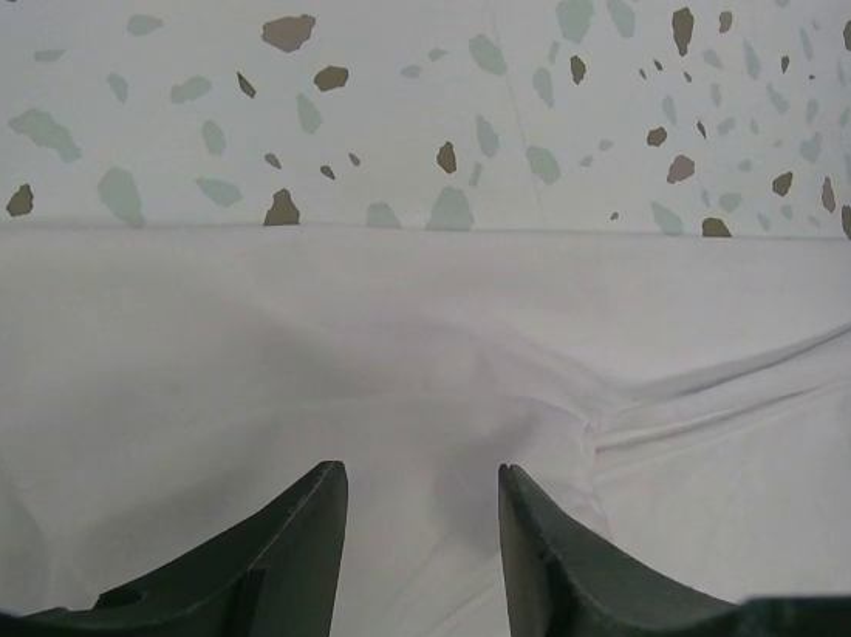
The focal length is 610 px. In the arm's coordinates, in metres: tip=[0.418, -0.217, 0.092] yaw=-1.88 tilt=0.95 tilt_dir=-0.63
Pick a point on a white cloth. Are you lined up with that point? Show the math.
White cloth: pixel (720, 401)
Spot straight below the gripper: (339, 449)
Error right in the image: about 0.198 m
Error up in the image: about 0.019 m
Image right, in the arm's axes = (cos(yaw), sin(yaw)) = (cos(-1.88), sin(-1.88)) = (-0.304, -0.953)
Image up, in the arm's axes = (-sin(yaw), cos(yaw)) = (0.953, -0.304)
Move = error right * image right + error up * image up = 0.198 * (-0.304, -0.953) + 0.019 * (0.953, -0.304) = (-0.042, -0.194) m
New position = tip + move = (0.418, -0.217) + (-0.042, -0.194) = (0.376, -0.411) m
Distance to move = sqrt((-0.042)^2 + (-0.194)^2) = 0.198 m
Lined up (within 0.02 m)? 0.198 >= 0.02, so no
